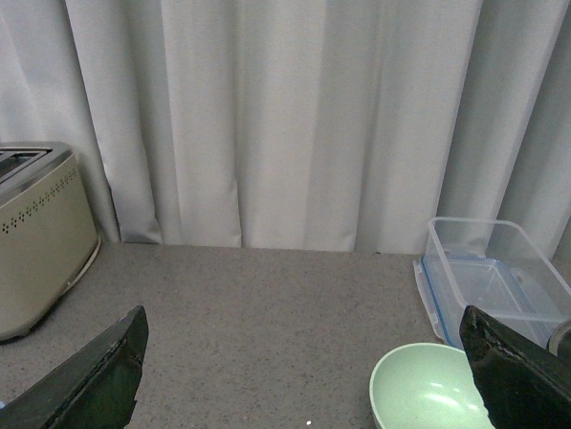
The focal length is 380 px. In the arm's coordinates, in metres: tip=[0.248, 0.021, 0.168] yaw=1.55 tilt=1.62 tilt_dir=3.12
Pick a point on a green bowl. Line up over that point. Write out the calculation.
Green bowl: at (429, 412)
Going straight down, the gripper lands: below the picture
Error right in the picture: about 0.150 m
Error up in the picture: about 0.175 m
Picture right, in the arm's axes = (cos(yaw), sin(yaw)) = (cos(1.55), sin(1.55)) = (0.021, 1.000)
Picture up, in the arm's axes = (-sin(yaw), cos(yaw)) = (-1.000, 0.021)
Move = error right * picture right + error up * picture up = 0.150 * (0.021, 1.000) + 0.175 * (-1.000, 0.021) = (-0.172, 0.154) m
New position = tip + move = (0.248, 0.021) + (-0.172, 0.154) = (0.076, 0.175) m
Length of the move = sqrt((-0.172)^2 + 0.154^2) = 0.231 m
Lined up before the move (within 0.02 m)? 0.231 >= 0.02, so no
